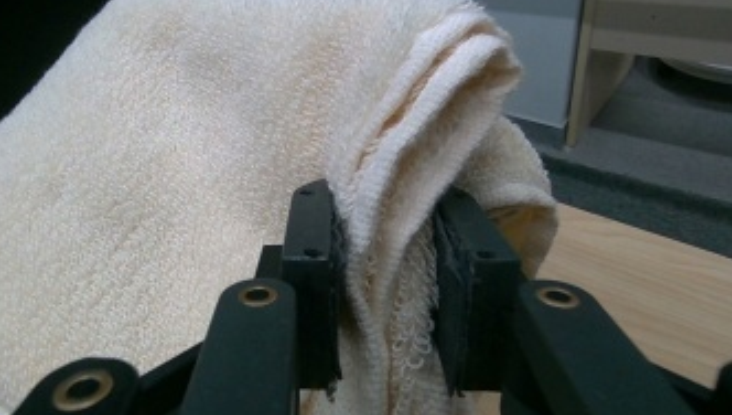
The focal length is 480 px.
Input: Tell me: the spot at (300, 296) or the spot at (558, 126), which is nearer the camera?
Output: spot at (300, 296)
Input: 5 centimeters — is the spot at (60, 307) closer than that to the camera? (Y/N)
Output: N
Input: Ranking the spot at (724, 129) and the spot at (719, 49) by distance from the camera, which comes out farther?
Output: spot at (724, 129)
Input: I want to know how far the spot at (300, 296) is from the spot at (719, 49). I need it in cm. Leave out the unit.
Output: 140.9
